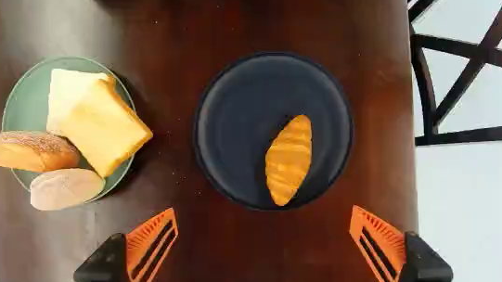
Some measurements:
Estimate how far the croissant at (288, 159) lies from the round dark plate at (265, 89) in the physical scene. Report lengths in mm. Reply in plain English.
About 128 mm apart.

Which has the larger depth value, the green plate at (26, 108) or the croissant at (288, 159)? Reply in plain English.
It's the green plate.

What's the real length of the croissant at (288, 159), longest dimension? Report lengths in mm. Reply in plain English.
121 mm.

